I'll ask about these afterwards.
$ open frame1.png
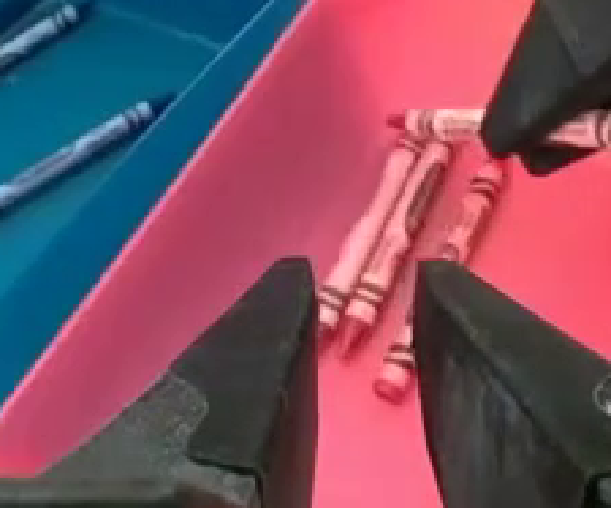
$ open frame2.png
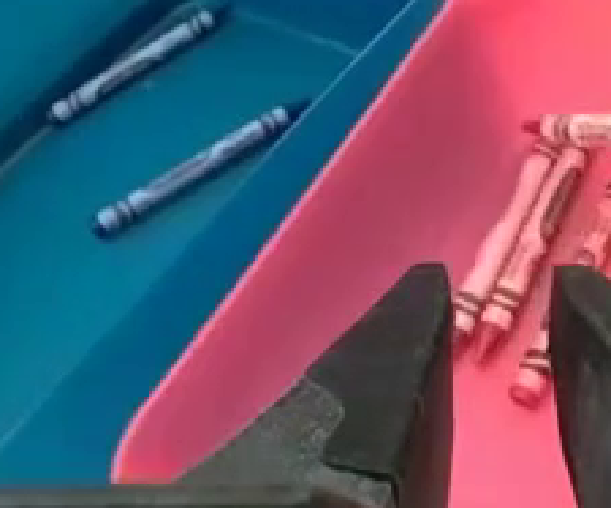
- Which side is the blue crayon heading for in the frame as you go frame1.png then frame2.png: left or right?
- right
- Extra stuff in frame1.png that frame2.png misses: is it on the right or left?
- right
